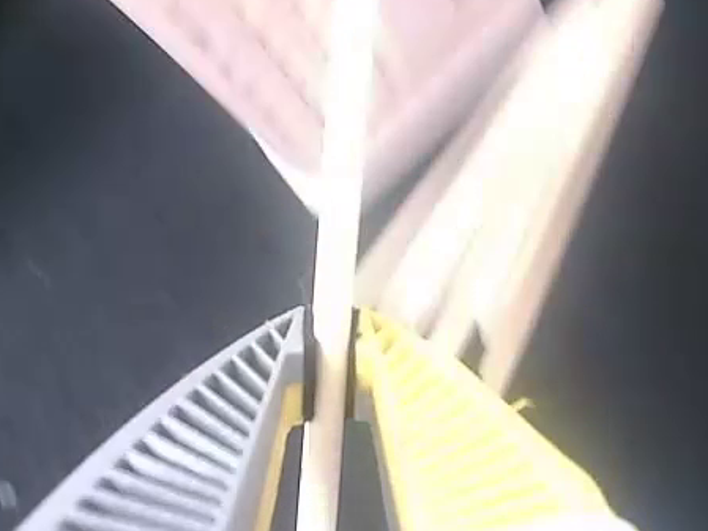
pixel (112, 191) range from camera - 41 cm.
distance from pixel (123, 484) to pixel (437, 397) - 4 cm.
Euclidean pixel (112, 191)–pixel (111, 254) - 4 cm.
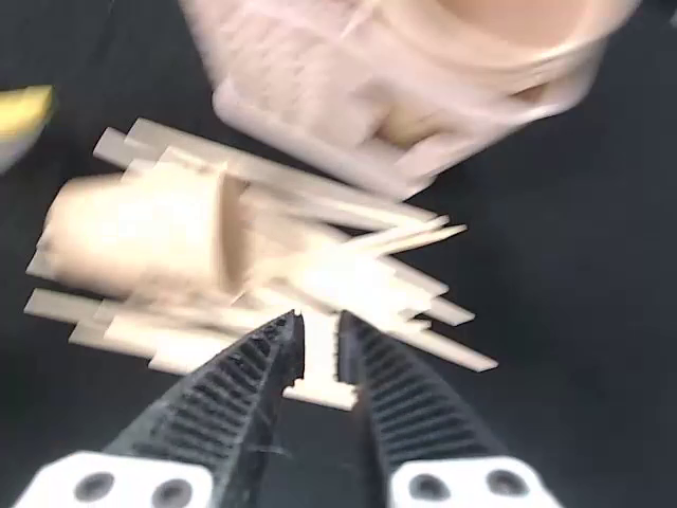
the chopstick at (316, 365) range from camera - 29 cm.
distance from the chopstick at (316, 365) to pixel (417, 349) - 6 cm.
Euclidean pixel (671, 369)–pixel (22, 95) - 43 cm.
